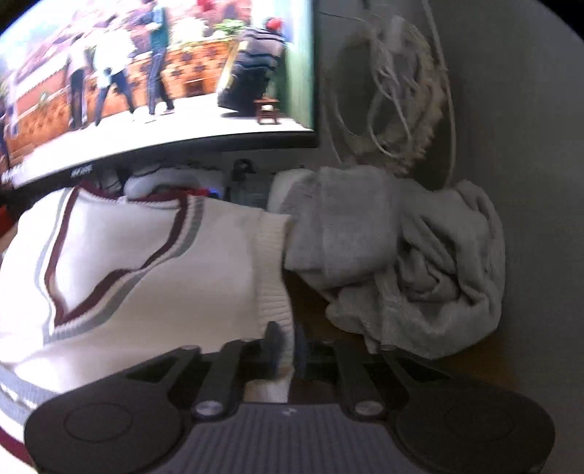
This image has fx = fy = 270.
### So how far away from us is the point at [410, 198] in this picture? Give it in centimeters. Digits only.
20.9

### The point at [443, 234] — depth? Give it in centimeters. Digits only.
17.5

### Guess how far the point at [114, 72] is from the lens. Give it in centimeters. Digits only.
19.1

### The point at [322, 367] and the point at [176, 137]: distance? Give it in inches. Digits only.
10.2

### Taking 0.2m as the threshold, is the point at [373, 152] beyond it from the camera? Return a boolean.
true

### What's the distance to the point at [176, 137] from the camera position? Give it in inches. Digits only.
9.5

